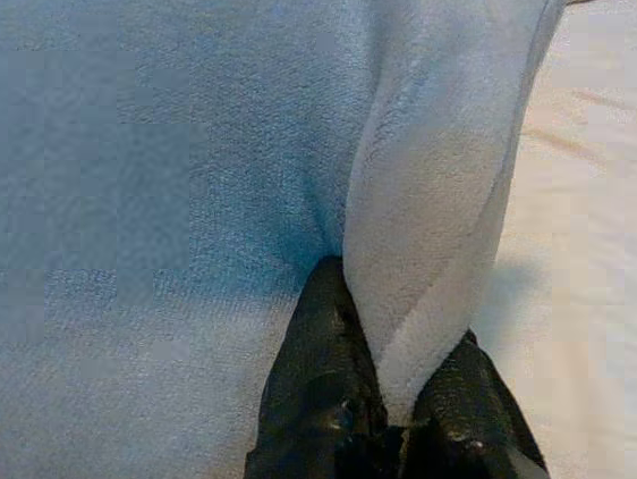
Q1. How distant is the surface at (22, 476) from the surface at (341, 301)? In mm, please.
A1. Around 66 mm

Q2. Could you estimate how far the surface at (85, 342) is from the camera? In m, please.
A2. Around 0.091 m

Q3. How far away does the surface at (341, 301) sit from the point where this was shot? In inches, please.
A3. Around 2.8 in

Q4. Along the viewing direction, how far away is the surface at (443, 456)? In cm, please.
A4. Around 5.6 cm

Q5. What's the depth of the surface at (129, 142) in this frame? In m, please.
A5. Around 0.091 m

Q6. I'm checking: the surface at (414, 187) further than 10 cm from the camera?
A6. No

